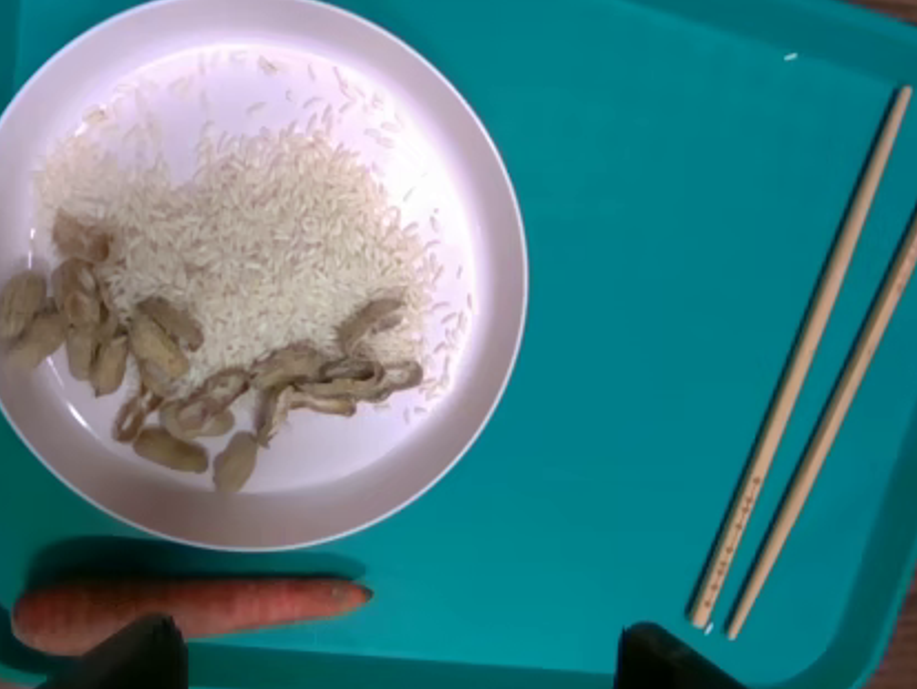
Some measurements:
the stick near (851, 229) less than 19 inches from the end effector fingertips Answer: yep
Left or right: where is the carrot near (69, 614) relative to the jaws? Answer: left
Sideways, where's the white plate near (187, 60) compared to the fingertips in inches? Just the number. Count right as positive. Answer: -2.7
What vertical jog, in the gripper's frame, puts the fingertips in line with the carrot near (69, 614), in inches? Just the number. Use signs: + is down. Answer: 4.3
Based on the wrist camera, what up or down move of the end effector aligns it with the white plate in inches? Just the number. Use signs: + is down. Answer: -2.7
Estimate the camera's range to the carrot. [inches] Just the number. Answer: 10.0
